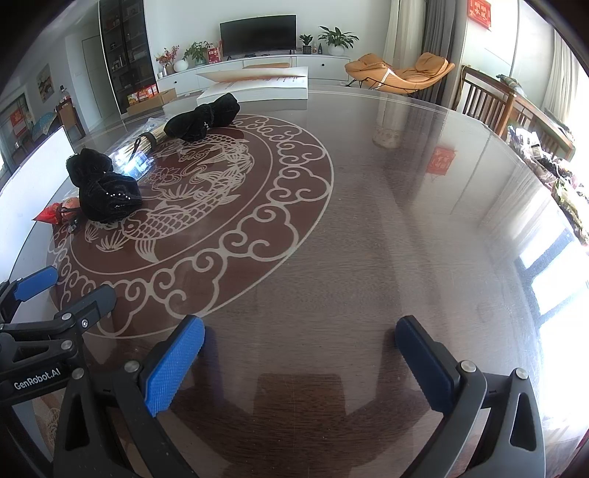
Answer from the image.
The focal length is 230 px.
### Of the two, the spot at pixel (264, 312) and the spot at pixel (220, 203), which is closest to the camera?
spot at pixel (264, 312)

### What's the distance from my viewpoint to the spot at pixel (491, 279), in mm? Just the number.
128

### Need to know the nearer one: the spot at pixel (127, 250) or the spot at pixel (158, 352).
spot at pixel (158, 352)

### What's the camera depth reading for the spot at pixel (345, 428), in mm? Just the number.
83

### In this picture, how far from the camera is the spot at pixel (326, 256), in mm? Just the number.
141

### What distance is there between the spot at pixel (264, 312) and the spot at pixel (220, 203), in mm? Just the number.
98

